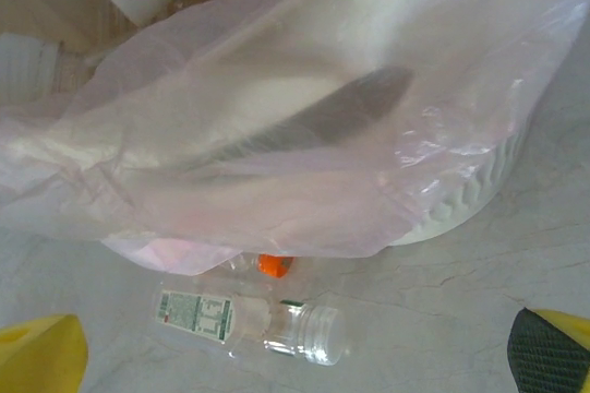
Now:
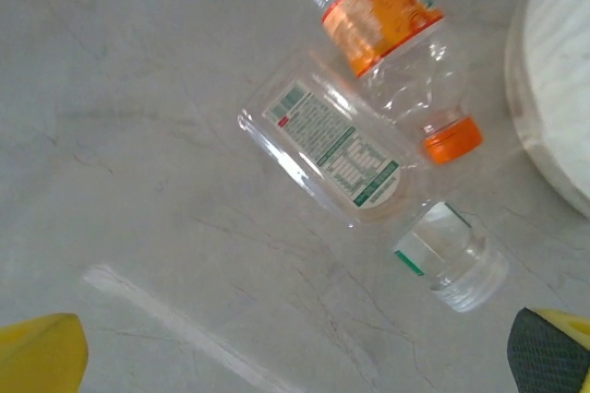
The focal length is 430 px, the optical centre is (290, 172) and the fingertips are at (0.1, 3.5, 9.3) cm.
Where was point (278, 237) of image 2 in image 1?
[230, 389]
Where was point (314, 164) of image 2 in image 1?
[192, 331]
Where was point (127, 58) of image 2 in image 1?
[104, 334]
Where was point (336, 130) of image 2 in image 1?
[192, 304]
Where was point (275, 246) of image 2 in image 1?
out of view
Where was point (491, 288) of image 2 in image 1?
[326, 336]
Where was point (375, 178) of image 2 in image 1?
[222, 317]
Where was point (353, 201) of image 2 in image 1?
[220, 338]
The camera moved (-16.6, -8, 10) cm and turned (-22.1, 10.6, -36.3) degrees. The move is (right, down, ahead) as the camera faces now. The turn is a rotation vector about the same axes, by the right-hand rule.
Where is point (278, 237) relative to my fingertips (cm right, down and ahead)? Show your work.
In image 1: (230, 389)
Lens distortion: small
With the camera's turn undone = (230, 389) rotated by (22.1, -10.6, 36.3) degrees = (93, 127)
Parallax in x = 93 − 278 = -185 px
Pixels from centre = 93 − 290 = -197 px
Depth = (focal length × move right − pixels from centre × move ahead) ÷ parallax = (430 × (-16.6) − (-197) × 10) ÷ (-185) = (-7138 − (-1970)) ÷ (-185) = -5168 ÷ (-185) = 27.9 cm
Right of the camera = (x − centre x) × depth ÷ focal length = (278 − 290) × 27.9 ÷ 430 = -0.8 cm
Down from the camera = (y − centre y) × depth ÷ focal length = (237 − 172) × 27.9 ÷ 430 = 4.2 cm
From the fingertips = (right, down, depth) − fingertips = (-0.8, 4.2, 27.9) − (0.1, 3.5, 9.3) = (-0.9, 0.7, 18.6) cm
Between the fingers? no
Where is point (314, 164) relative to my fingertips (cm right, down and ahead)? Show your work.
In image 1: (192, 331)
Lens distortion: small
With the camera's turn undone = (192, 331) rotated by (22.1, -10.6, 36.3) degrees = (85, 57)
Parallax in x = 85 − 314 = -229 px
Pixels from centre = 85 − 290 = -205 px
Depth = (focal length × move right − pixels from centre × move ahead) ÷ parallax = (430 × (-16.6) − (-205) × 10) ÷ (-229) = (-7138 − (-2050)) ÷ (-229) = -5088 ÷ (-229) = 22.2 cm
Right of the camera = (x − centre x) × depth ÷ focal length = (314 − 290) × 22.2 ÷ 430 = 1.2 cm
Down from the camera = (y − centre y) × depth ÷ focal length = (164 − 172) × 22.2 ÷ 430 = -0.4 cm
From the fingertips = (right, down, depth) − fingertips = (1.2, -0.4, 22.2) − (0.1, 3.5, 9.3) = (1.1, -3.9, 12.9) cm
Between the fingers? no
